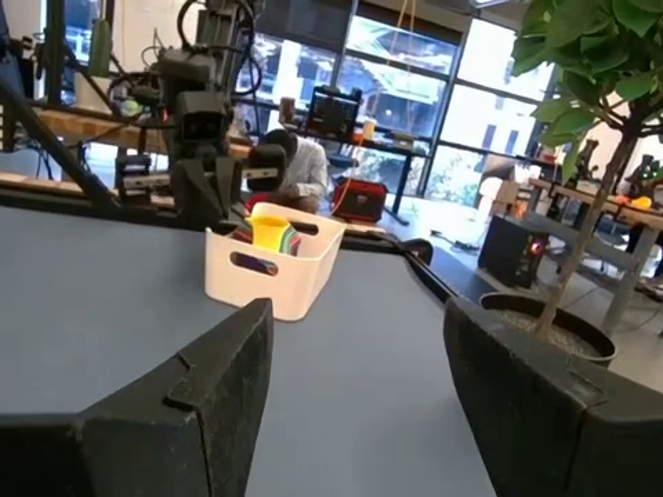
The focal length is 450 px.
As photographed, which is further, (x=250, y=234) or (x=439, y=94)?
(x=439, y=94)

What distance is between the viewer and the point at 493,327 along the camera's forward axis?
3.46 inches

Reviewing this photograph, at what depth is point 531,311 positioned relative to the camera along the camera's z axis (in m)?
0.454

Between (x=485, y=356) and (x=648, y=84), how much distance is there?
280 millimetres

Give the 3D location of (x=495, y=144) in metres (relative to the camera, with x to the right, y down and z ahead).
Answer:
(1.925, -1.226, 5.323)

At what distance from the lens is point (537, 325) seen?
40.7 cm

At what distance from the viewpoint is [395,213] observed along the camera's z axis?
4.772 m

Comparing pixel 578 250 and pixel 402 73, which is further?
pixel 402 73

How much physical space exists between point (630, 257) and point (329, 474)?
3364mm

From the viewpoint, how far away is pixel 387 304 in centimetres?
61.3

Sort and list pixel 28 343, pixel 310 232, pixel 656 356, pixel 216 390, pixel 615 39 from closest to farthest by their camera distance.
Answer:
pixel 216 390 < pixel 615 39 < pixel 28 343 < pixel 310 232 < pixel 656 356

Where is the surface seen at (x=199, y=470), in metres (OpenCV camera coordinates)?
(-0.018, 0.030, 0.060)

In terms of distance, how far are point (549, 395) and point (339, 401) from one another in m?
0.345

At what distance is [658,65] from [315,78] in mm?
4925

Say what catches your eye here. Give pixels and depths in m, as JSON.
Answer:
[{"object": "white basket", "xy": [250, 285], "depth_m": 0.492}, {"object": "measuring cups", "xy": [271, 229], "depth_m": 0.546}]

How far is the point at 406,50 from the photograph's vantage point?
498.3 cm

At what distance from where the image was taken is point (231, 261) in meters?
0.492

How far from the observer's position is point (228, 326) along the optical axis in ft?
0.289
